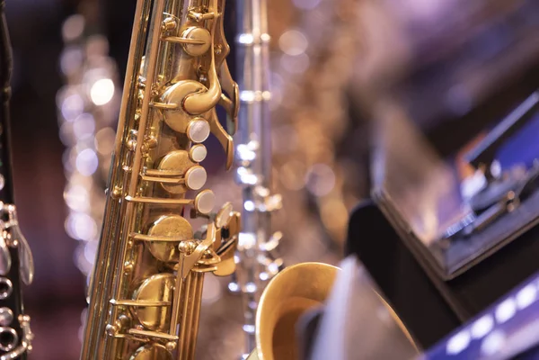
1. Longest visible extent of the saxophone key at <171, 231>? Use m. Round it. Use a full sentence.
At its longest, the saxophone key at <171, 231> measures roughly 0.03 m.
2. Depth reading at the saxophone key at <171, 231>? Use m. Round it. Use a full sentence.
The distance from the camera to the saxophone key at <171, 231> is 0.68 m.
